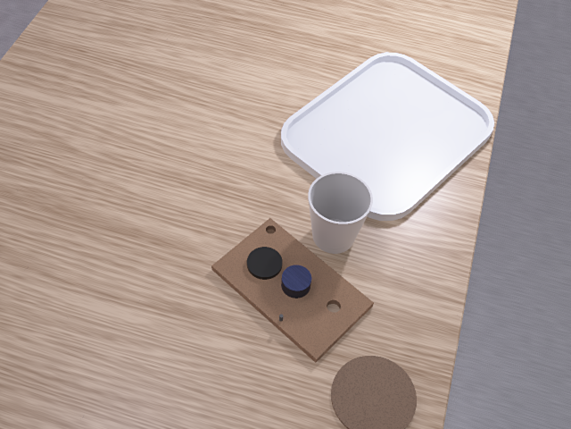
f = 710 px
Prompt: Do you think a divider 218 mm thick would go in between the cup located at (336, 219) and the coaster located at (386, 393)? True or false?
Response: False

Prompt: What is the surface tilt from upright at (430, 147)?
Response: About 90°

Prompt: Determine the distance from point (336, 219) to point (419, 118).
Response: About 247 mm

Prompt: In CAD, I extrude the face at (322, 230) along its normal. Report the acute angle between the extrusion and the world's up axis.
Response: About 82°

